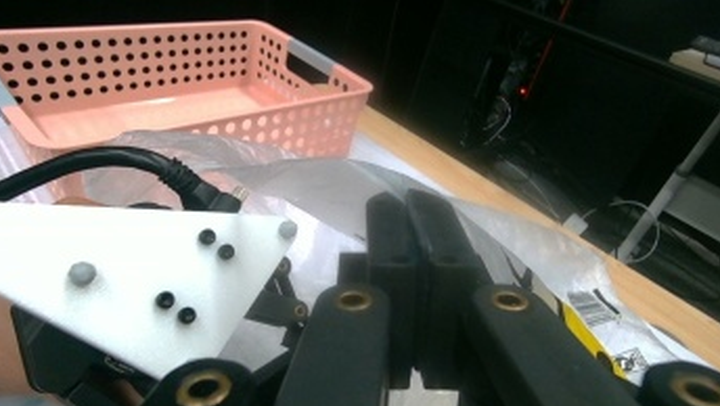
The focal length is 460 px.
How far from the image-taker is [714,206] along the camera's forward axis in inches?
54.63

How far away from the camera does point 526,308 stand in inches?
2.76

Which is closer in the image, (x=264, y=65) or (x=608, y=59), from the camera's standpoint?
(x=264, y=65)

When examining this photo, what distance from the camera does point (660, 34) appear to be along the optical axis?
1.544m

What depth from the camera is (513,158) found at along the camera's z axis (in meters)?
1.981

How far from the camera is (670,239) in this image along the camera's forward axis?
1597 mm

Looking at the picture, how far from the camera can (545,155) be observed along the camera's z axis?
187.7 cm

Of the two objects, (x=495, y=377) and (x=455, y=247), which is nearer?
(x=495, y=377)

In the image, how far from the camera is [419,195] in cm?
11.8

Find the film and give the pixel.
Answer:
[541, 268]

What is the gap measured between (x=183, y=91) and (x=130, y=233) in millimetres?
453

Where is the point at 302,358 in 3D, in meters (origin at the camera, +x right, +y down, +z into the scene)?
(-0.008, 0.021, 0.060)

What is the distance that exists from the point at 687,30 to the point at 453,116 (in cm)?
79.5

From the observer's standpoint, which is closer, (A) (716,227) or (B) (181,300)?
(B) (181,300)

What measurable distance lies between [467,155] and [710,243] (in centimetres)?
92.5

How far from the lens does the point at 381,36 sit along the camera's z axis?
4.761 feet

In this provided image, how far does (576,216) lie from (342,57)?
1.047 metres

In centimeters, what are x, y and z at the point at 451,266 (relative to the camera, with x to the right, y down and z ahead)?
(1.6, 1.1, 7.9)
